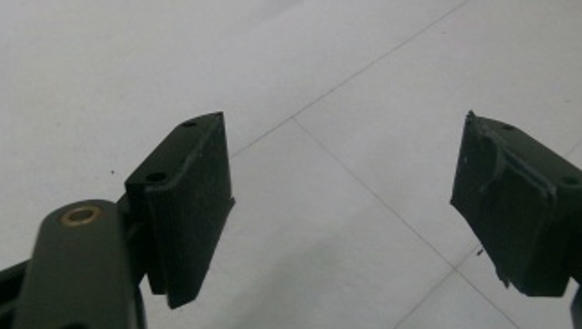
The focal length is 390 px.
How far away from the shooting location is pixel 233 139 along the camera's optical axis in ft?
0.57

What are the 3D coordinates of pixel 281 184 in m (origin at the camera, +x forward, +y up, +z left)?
(0.159, -0.008, 0.003)

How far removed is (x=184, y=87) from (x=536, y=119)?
6.37 inches

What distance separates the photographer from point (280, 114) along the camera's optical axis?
0.18 meters

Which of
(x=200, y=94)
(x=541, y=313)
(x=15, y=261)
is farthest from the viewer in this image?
(x=200, y=94)

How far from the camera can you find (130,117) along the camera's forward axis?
184mm

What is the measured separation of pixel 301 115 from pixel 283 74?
2.8cm

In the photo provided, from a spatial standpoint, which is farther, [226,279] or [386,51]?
[386,51]

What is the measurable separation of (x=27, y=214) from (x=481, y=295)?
0.17 m

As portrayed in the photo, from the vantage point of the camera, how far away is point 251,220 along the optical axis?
0.15 meters

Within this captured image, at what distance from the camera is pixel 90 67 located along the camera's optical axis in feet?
0.67

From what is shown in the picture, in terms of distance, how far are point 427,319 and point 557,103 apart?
0.12 metres

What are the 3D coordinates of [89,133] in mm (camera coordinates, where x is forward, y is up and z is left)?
(181, 13, 90)

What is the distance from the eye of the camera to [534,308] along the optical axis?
0.405 feet

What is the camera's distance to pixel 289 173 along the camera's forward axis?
0.16 meters

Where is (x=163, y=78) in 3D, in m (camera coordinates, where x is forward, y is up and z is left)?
(0.197, 0.042, 0.062)

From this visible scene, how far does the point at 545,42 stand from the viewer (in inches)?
7.50

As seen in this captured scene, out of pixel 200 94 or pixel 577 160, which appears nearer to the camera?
pixel 577 160

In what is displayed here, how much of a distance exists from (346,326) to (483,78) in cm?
13.1

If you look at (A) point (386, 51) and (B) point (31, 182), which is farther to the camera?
(A) point (386, 51)

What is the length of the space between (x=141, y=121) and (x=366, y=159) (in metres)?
0.10

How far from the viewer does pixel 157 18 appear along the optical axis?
0.733 feet

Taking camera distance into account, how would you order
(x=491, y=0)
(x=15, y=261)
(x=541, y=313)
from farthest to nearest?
(x=491, y=0)
(x=15, y=261)
(x=541, y=313)
